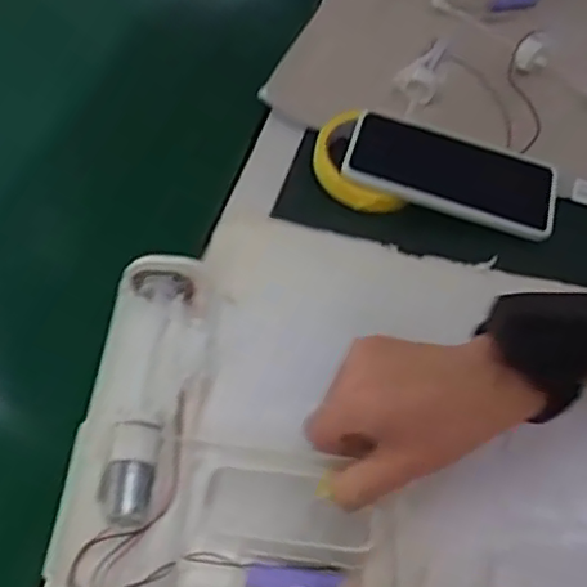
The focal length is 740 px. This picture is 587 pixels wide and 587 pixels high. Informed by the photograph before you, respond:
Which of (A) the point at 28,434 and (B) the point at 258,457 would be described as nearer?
(B) the point at 258,457

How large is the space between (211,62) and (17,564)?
561mm

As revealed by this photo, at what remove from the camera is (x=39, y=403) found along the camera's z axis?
2.435ft

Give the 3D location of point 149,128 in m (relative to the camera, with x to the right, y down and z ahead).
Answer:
(-0.138, -0.159, 0.715)

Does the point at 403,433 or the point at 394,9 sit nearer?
the point at 403,433

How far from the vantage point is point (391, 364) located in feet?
1.253

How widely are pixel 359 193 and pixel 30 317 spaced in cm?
36.2

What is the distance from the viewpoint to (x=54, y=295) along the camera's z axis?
0.734 m

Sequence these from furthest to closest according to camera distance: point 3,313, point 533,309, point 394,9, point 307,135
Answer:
point 394,9, point 3,313, point 307,135, point 533,309

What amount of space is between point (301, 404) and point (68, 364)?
33.8 cm

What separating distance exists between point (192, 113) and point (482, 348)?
0.451 metres

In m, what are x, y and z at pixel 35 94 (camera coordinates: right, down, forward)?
(-0.240, -0.185, 0.695)

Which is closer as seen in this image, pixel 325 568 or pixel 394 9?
pixel 325 568

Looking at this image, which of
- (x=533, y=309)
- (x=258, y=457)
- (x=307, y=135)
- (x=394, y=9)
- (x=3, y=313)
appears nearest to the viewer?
(x=533, y=309)

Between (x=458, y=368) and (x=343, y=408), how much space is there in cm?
6.5

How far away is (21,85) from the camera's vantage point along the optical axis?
27.22 inches

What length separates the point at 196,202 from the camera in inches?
28.88

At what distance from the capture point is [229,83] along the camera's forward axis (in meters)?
0.843

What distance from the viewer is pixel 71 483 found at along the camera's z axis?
417 mm

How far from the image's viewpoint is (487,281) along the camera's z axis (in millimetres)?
545

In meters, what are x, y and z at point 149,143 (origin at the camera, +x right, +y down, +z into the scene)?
(-0.138, -0.144, 0.714)

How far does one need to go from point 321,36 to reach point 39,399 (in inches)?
19.54

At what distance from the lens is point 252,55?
0.852 m
